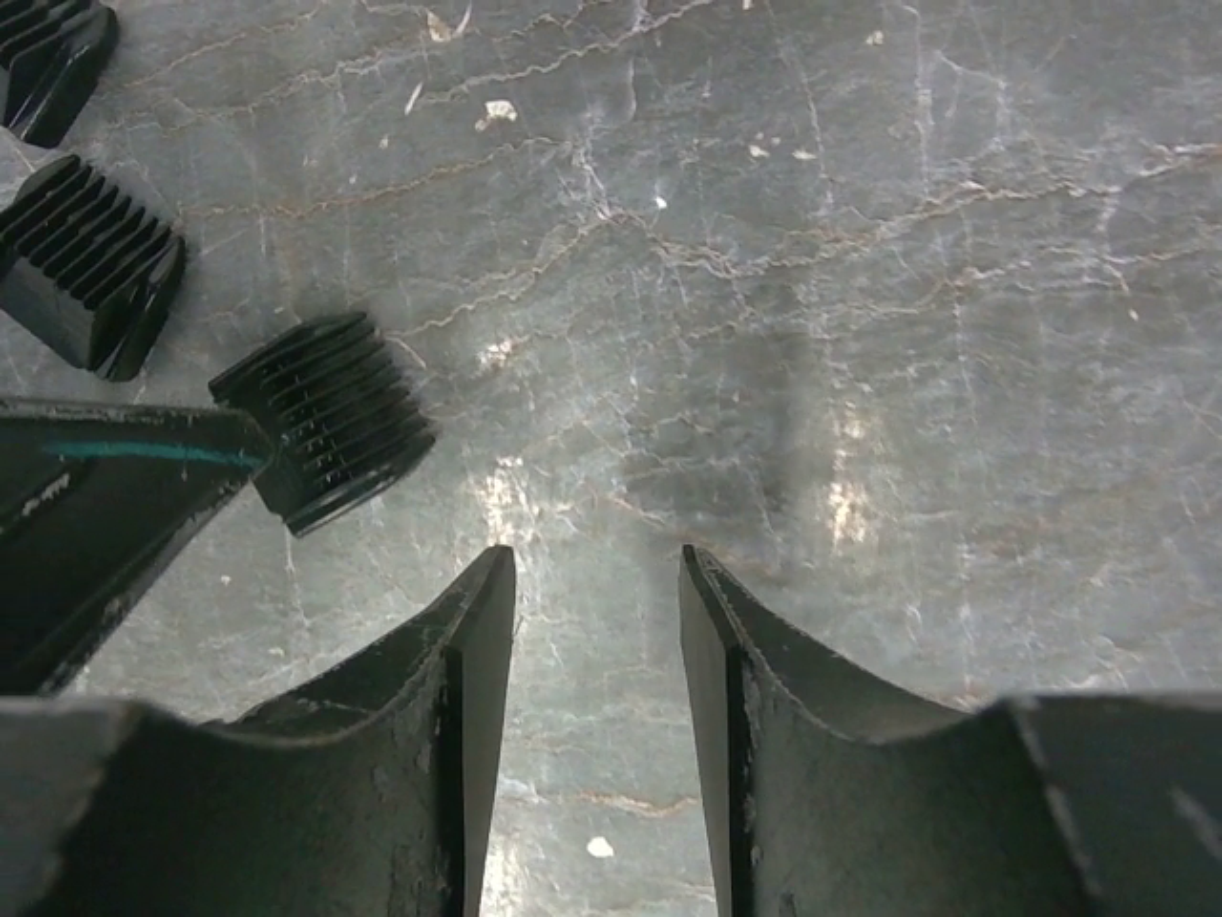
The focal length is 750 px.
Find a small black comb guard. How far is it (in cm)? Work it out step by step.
Location: (90, 266)
Edge pixels: (36, 335), (137, 205)
Size in the image = sqrt((137 - 36)**2 + (335 - 205)**2) = 165 px
Actual size ~ 4.6 cm
Depth = focal length * actual size / size in the image = 750 * 4.6 / 165 = 20.9 cm
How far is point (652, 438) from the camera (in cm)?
19.3
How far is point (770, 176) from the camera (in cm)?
17.7
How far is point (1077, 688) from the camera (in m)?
0.184
